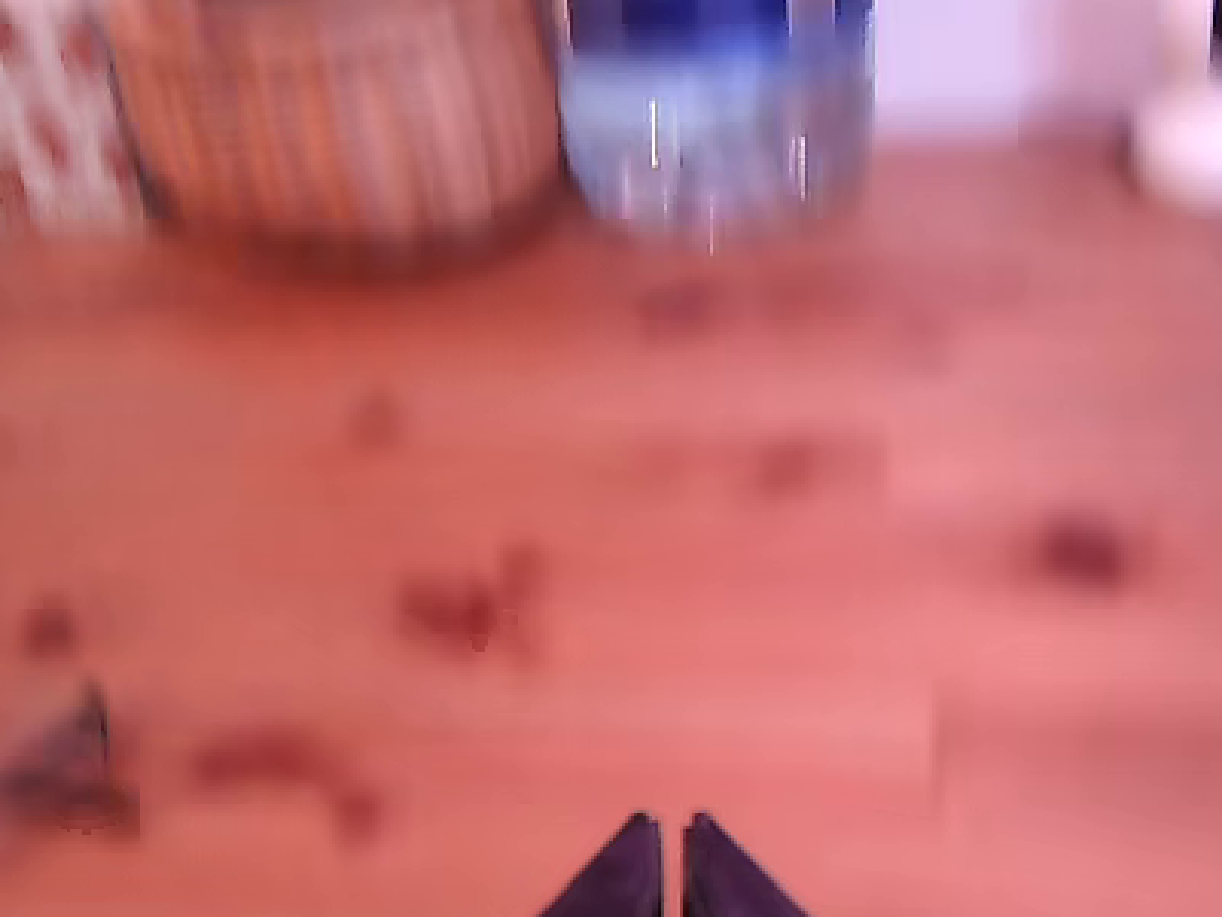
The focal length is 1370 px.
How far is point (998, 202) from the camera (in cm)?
65.4
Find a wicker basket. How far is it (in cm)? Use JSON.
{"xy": [355, 105], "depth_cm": 60.1}
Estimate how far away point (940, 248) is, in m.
0.618
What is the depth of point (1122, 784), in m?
0.348
